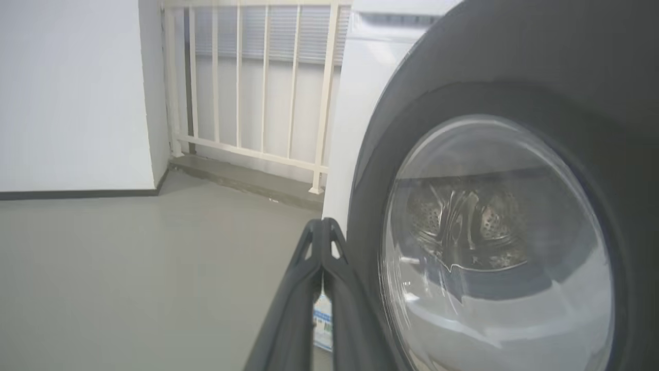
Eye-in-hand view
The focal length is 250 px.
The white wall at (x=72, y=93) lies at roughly 1038 millimeters from the camera.
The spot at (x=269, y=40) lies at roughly 1267 millimeters from the camera.
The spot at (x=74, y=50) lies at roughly 997 millimeters from the camera.
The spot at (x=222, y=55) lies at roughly 1381 millimeters from the camera.
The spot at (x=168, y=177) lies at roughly 1556 millimeters from the camera.
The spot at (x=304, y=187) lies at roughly 1439 millimeters from the camera.
